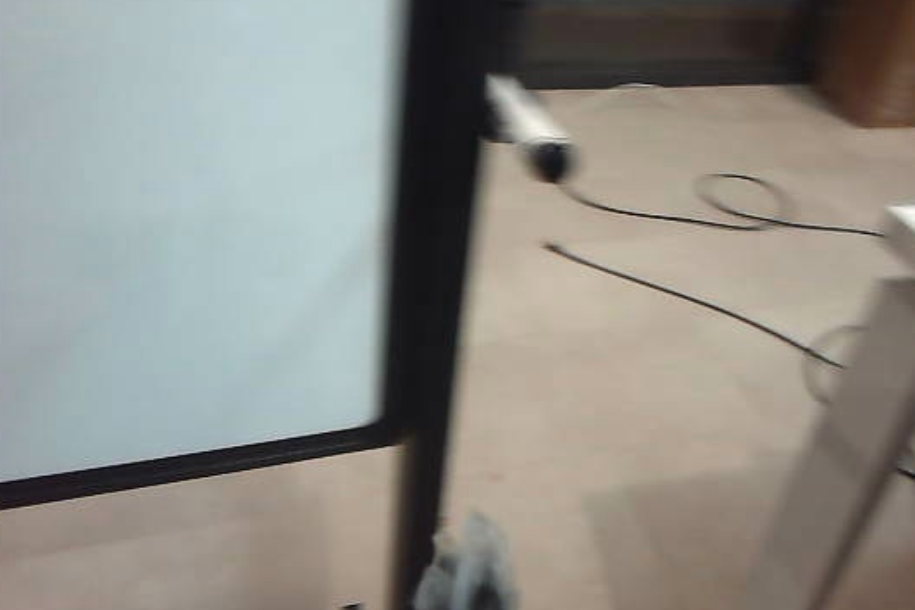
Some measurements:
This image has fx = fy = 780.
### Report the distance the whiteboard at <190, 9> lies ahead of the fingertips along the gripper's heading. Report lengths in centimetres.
That'd be 19.7 cm.

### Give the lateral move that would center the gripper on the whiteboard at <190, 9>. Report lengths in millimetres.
Approximately 108 mm to the left.

